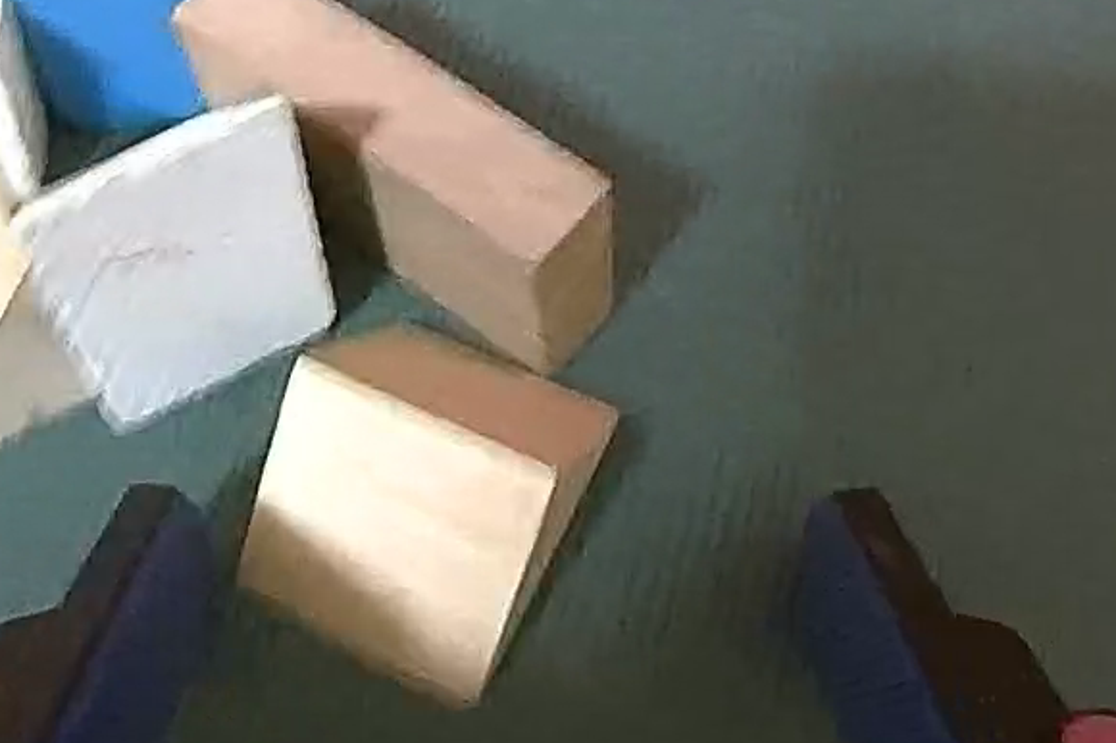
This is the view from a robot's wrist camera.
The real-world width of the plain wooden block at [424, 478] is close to 3 cm.
